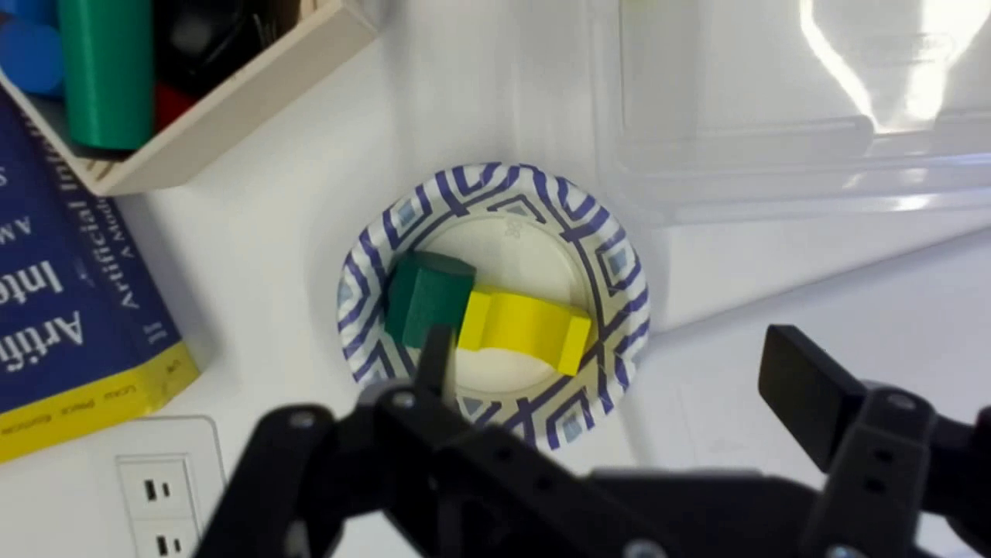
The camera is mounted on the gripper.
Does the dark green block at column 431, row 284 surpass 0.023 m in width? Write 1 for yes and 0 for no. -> 1
